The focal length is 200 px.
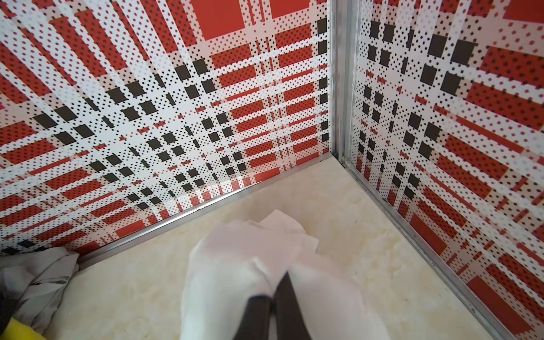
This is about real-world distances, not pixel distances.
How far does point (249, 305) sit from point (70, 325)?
51.6 cm

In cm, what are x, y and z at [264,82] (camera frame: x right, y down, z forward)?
(-1.4, -16.1, 39.1)

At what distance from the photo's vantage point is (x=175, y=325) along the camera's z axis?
343 mm

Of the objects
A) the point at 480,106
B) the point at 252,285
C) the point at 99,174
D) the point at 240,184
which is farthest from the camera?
the point at 240,184

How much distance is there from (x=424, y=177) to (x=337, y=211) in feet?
0.518

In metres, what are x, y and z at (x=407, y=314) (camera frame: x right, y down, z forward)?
(0.189, 0.188, 0.289)

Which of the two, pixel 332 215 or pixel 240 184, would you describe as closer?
pixel 332 215

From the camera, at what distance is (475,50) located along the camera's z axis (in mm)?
205

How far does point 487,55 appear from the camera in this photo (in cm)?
19.8

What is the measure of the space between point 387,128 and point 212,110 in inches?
13.10

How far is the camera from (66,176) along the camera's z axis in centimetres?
38.6

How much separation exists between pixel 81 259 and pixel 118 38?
48.2 centimetres

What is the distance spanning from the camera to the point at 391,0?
0.268m

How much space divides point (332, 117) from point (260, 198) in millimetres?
248

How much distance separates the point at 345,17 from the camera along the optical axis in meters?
0.331

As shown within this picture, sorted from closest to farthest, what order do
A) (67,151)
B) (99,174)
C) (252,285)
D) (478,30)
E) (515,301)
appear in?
(252,285) < (478,30) < (515,301) < (67,151) < (99,174)

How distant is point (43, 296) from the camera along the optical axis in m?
0.385

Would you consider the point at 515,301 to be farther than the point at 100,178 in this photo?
No

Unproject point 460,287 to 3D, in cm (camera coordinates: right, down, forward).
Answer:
(30.9, 18.0, 33.7)

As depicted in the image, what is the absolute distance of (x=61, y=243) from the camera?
47.7 centimetres

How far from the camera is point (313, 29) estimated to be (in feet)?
1.164

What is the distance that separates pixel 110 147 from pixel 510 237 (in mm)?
612

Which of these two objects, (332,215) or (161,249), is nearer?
(332,215)
